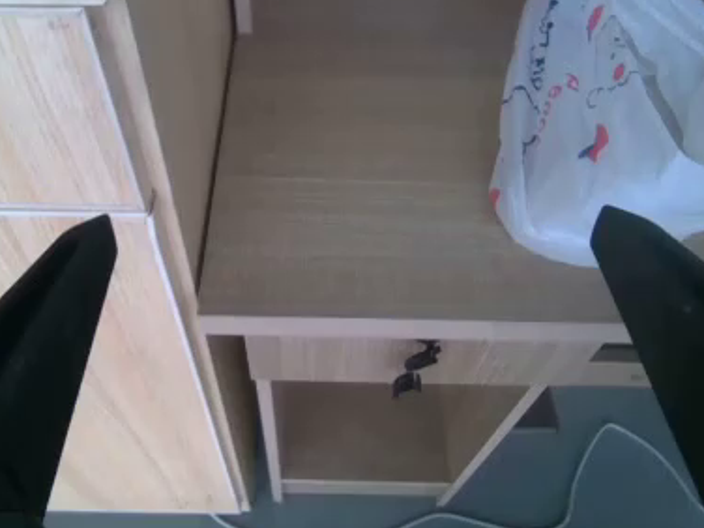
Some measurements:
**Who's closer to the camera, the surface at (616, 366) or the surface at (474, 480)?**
surface at (616, 366)

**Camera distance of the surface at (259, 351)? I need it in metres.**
0.52

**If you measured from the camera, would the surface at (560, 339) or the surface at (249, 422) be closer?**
surface at (560, 339)

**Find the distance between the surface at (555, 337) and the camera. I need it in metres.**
0.47

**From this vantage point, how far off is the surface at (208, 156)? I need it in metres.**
0.50

